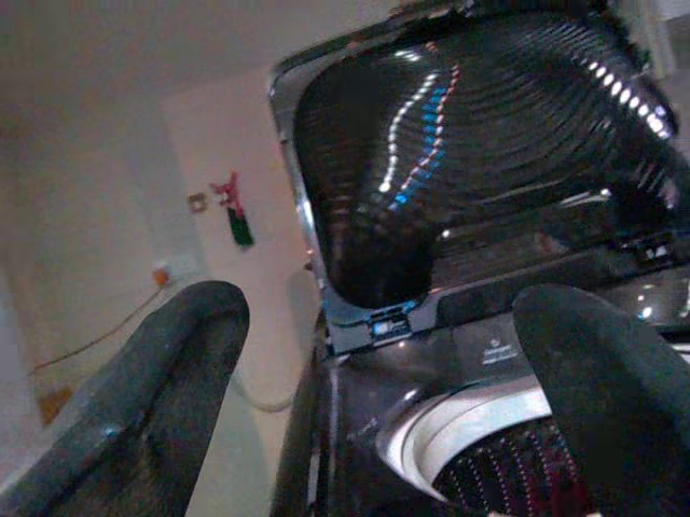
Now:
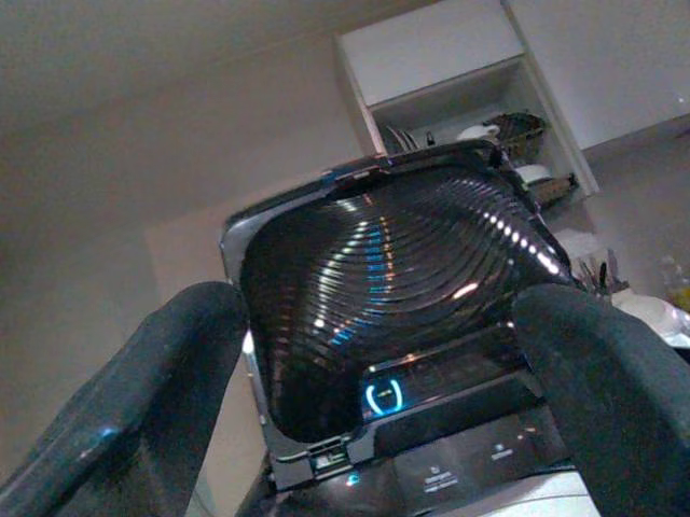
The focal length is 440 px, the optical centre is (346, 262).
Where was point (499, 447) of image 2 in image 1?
hidden
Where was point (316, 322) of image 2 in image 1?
[382, 183]
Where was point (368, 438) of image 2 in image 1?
[430, 308]
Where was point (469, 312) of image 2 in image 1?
[553, 181]
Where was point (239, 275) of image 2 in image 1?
[293, 127]
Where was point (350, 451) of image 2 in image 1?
[411, 320]
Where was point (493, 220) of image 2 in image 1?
[590, 75]
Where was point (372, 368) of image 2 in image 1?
[445, 234]
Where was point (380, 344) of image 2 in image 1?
[452, 209]
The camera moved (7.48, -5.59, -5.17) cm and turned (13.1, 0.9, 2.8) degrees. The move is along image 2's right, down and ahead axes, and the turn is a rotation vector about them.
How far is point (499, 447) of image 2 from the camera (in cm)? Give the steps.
Match in image 1: hidden, so can't triangulate
Depth ≈ 59.0 cm
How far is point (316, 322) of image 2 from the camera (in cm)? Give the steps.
Match in image 1: (382, 183)
Lens distortion: small
Without the rotation = (382, 183) rotated by (-13.1, -0.9, -2.8) degrees = (373, 283)
Parallax in x = 373 − 316 = 57 px
Pixels from centre = 373 − 346 = 27 px
Depth = (focal length × move right − pixels from centre × move ahead) / parallax = (440 × 7.48 − 27 × (-5.17)) / 57 = (3291.2 − (-139.59)) / 57 = 3430.79 / 57 = 60.2 cm
